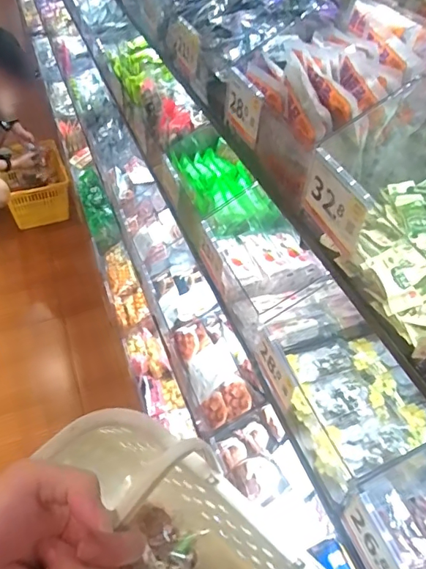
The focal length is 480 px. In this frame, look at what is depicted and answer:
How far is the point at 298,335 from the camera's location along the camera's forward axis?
70.6cm

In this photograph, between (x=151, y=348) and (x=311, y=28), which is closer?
(x=311, y=28)

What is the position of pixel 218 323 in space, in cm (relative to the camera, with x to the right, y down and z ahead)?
(1.0, 7.6, 93.7)

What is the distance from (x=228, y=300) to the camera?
75.0 cm

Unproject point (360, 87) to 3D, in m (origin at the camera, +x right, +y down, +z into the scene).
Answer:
(0.169, -0.226, 0.567)

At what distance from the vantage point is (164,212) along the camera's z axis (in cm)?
130.5

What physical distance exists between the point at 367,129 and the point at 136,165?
1.047 meters

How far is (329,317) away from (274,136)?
284 millimetres

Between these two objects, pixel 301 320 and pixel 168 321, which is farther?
pixel 168 321

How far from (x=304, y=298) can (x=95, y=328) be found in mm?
1536

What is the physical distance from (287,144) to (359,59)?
13.6cm

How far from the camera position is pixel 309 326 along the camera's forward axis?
2.326 ft

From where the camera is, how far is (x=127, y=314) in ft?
4.392

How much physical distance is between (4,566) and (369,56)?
2.002 ft

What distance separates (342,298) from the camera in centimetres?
75.2

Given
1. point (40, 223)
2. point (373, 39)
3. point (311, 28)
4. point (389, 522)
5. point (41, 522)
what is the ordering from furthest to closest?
point (40, 223), point (311, 28), point (373, 39), point (389, 522), point (41, 522)

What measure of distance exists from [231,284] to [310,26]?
0.380 meters

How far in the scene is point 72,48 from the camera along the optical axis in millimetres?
2473

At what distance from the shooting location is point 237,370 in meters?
0.823

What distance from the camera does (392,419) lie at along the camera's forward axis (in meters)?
0.602

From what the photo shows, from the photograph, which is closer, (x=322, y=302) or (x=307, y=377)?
(x=307, y=377)

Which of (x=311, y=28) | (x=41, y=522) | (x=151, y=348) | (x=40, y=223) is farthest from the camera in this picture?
(x=40, y=223)

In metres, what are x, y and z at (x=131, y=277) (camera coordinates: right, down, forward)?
(-0.251, -0.021, 1.462)
